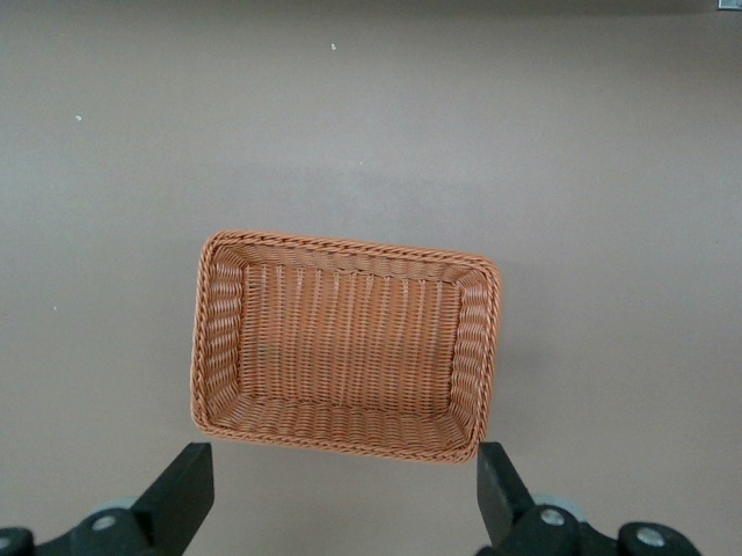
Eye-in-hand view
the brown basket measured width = 32.9 cm
